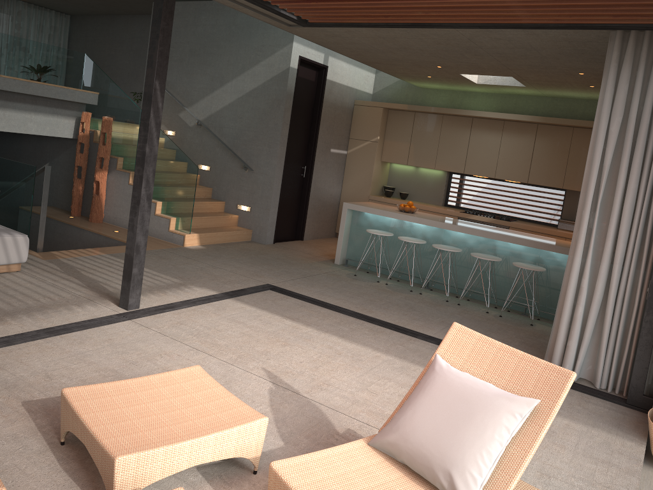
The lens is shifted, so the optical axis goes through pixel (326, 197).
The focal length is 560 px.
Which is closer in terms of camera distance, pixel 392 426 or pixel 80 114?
pixel 392 426

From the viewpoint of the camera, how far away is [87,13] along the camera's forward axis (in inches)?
607

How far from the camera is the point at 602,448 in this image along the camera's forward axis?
3636 mm

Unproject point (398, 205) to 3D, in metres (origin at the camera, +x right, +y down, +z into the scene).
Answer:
(1.00, 0.11, 7.87)

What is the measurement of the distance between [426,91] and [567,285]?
5969 mm

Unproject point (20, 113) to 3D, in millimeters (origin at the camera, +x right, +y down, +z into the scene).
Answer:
(-4430, -1213, 8164)

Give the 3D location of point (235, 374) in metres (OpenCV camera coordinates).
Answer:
(-0.63, 1.24, 3.94)

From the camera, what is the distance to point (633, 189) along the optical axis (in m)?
4.50

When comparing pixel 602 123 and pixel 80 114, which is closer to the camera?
pixel 602 123

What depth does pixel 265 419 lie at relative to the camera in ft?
9.13

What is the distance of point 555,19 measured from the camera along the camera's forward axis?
404cm

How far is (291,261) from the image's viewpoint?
7.87 meters

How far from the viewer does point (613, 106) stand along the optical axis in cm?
463

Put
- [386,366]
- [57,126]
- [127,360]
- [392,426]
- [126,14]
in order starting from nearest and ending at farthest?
[392,426] < [127,360] < [386,366] < [57,126] < [126,14]

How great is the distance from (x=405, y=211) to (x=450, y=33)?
111 inches

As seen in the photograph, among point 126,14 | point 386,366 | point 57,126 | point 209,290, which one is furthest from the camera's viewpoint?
point 126,14

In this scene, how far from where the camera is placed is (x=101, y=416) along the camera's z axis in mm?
2618

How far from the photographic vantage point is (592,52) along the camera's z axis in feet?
18.5

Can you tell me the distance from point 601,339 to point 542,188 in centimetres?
497

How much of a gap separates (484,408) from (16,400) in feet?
8.36

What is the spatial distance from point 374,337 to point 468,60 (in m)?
3.71

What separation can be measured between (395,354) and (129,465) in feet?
9.42

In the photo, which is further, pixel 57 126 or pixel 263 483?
pixel 57 126
